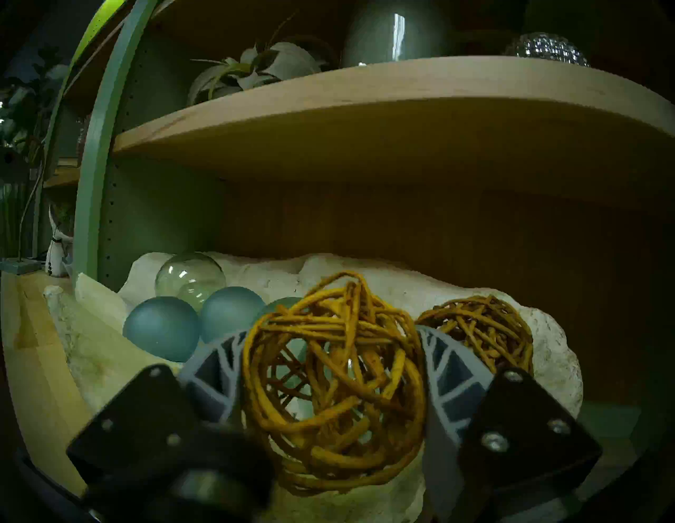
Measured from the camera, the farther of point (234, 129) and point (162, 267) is point (162, 267).
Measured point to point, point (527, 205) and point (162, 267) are 54.6 centimeters apart.
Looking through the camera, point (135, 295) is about 37.8 centimeters away.
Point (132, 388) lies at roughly 6.3 centimeters from the camera.
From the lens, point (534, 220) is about 33.1 centimeters away.
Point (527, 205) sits 33.4 centimeters from the camera.
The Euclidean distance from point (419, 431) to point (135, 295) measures 45.9 centimeters.
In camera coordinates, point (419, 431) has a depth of 7.7 centimeters.
